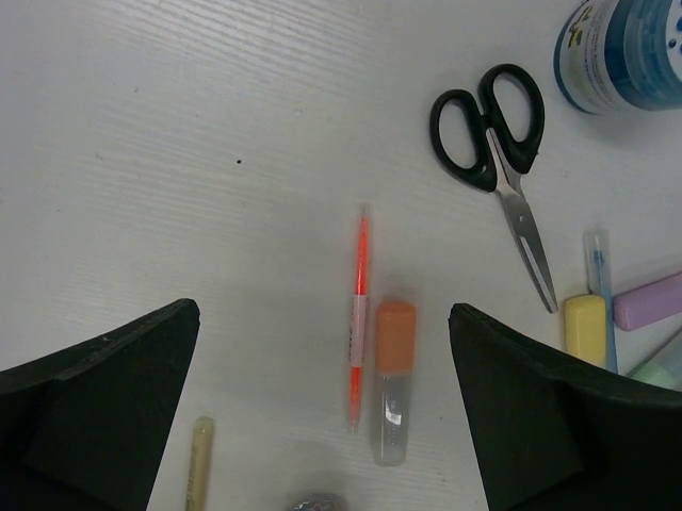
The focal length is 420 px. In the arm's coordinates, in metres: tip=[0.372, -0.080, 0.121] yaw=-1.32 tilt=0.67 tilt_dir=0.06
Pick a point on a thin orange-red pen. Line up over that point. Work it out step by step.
Thin orange-red pen: at (358, 311)
Where the gripper would land: (303, 252)
Offset right in the picture ≈ 0.033 m
Offset up in the picture ≈ -0.037 m
Picture right, in the arm's axes = (cos(yaw), sin(yaw)) = (cos(-1.32), sin(-1.32)) = (0.248, -0.969)
Picture up, in the arm's axes = (-sin(yaw), cos(yaw)) = (0.969, 0.248)
Move = offset right · picture right + offset up · picture up = 0.033 · (0.248, -0.969) + (-0.037) · (0.969, 0.248) = (-0.028, -0.041) m
Goal = tip + move = (0.372, -0.080) + (-0.028, -0.041) = (0.344, -0.121) m
Length of the move = √((-0.028)² + (-0.041)²) = 0.050 m
Lined up to begin with (within 0.02 m)? 0.050 ≥ 0.02, so no
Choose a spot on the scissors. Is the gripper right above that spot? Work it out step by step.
Scissors: at (505, 159)
Where the gripper would land: (303, 252)
Offset right in the picture ≈ 0.116 m
Offset up in the picture ≈ 0.054 m
Picture right, in the arm's axes = (cos(yaw), sin(yaw)) = (cos(-1.32), sin(-1.32)) = (0.248, -0.969)
Picture up, in the arm's axes = (-sin(yaw), cos(yaw)) = (0.969, 0.248)
Move = offset right · picture right + offset up · picture up = 0.116 · (0.248, -0.969) + 0.054 · (0.969, 0.248) = (0.081, -0.099) m
Goal = tip + move = (0.372, -0.080) + (0.081, -0.099) = (0.453, -0.179) m
Length of the move = √(0.081² + (-0.099)²) = 0.128 m
Lined up (within 0.02 m)? 0.128 ≥ 0.02, so no
